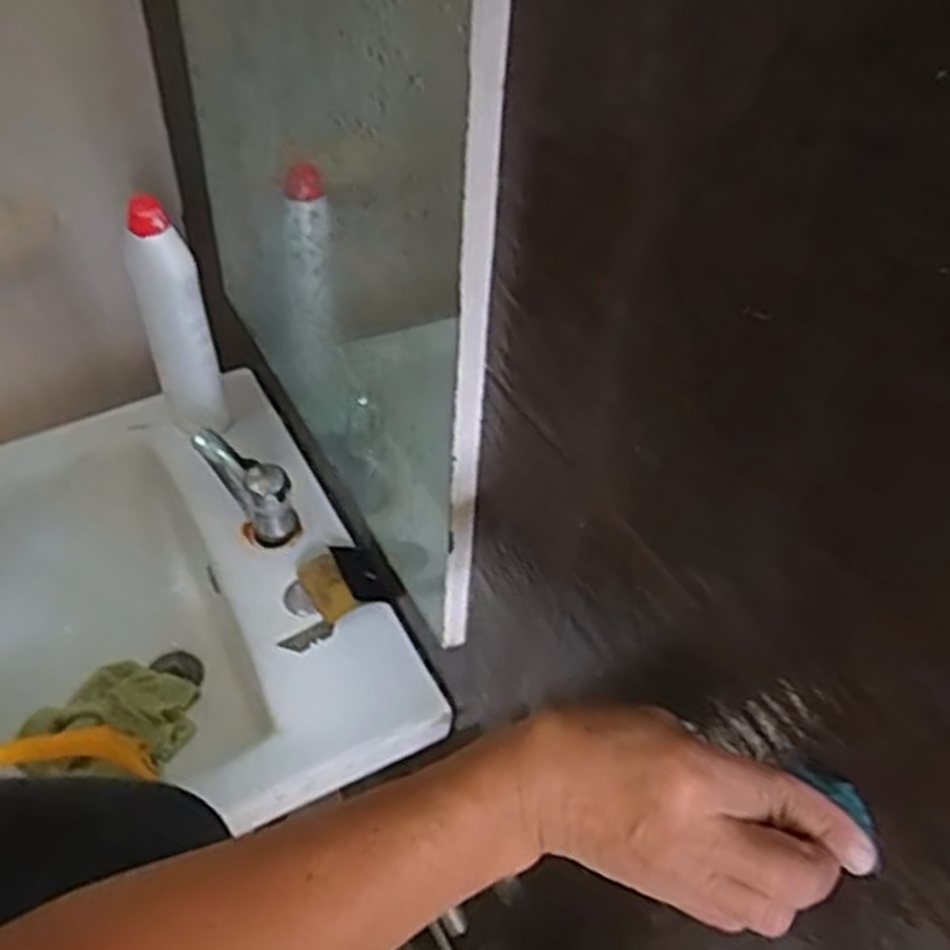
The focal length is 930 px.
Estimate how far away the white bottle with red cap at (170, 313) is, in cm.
88.9
